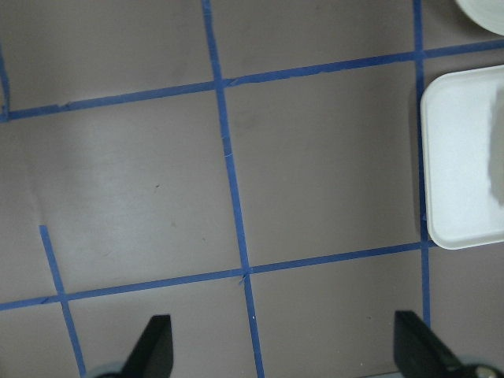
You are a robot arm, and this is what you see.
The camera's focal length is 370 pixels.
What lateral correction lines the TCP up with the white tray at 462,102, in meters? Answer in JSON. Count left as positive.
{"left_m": -0.240}

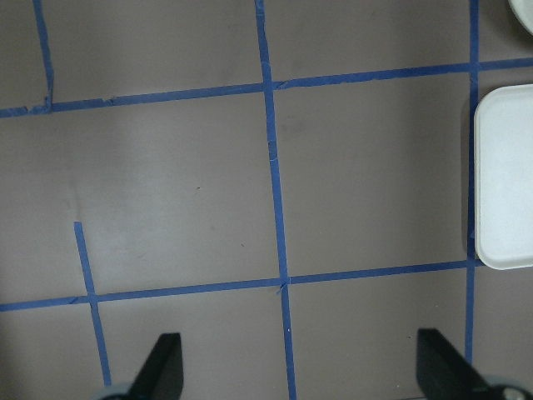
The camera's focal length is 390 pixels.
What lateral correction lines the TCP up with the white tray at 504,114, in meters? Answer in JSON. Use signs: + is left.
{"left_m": -0.264}

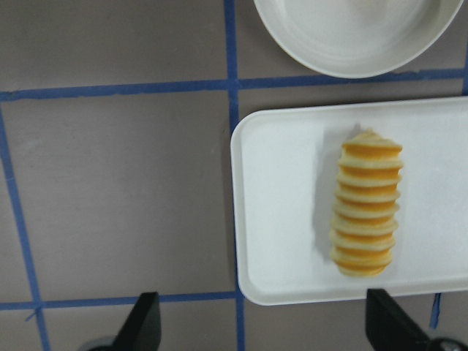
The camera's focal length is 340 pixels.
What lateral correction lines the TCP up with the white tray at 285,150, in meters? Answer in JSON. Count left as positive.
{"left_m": -0.040}

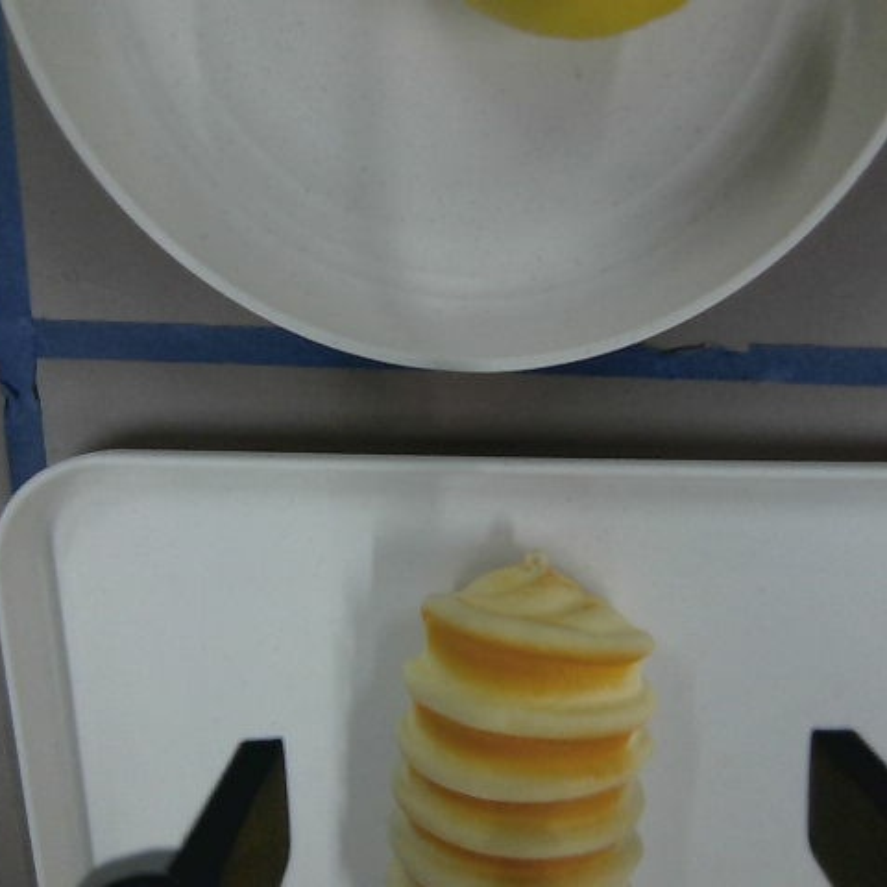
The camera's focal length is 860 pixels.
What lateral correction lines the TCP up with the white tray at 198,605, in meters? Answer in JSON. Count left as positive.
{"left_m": 0.089}

